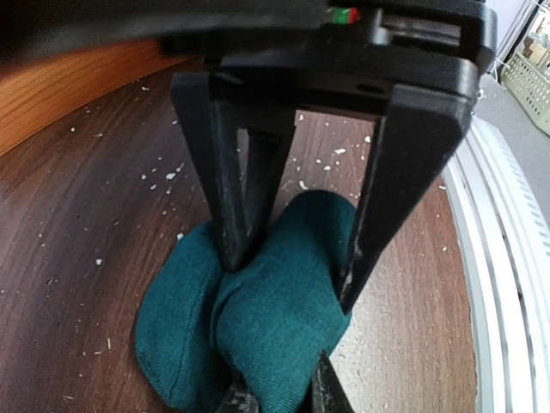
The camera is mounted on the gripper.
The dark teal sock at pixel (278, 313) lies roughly 1.0 in from the fingertips.
